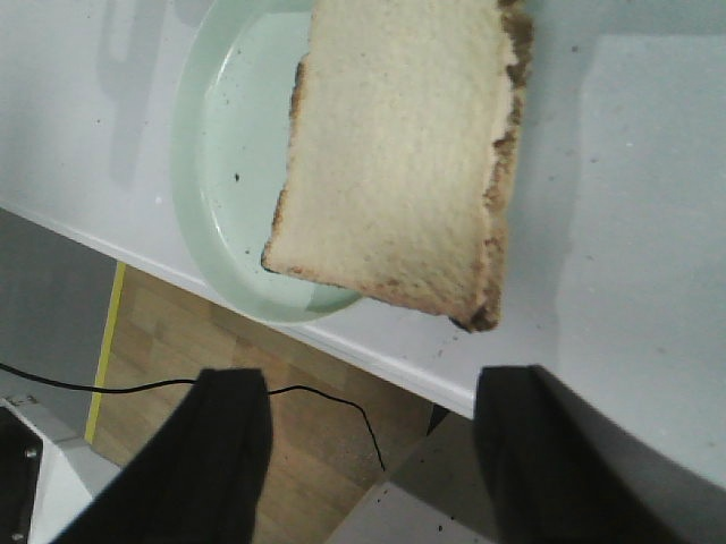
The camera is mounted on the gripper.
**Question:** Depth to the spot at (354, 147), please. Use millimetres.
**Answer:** Approx. 219 millimetres.

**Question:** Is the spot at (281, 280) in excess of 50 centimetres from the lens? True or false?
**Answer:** False.

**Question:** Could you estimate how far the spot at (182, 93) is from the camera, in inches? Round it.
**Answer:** Approx. 12 inches.

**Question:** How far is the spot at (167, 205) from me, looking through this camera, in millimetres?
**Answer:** Approx. 357 millimetres.

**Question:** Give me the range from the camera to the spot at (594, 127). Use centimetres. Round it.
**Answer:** Approx. 20 centimetres.

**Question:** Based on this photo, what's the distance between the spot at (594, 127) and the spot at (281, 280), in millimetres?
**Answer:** Approx. 160 millimetres.

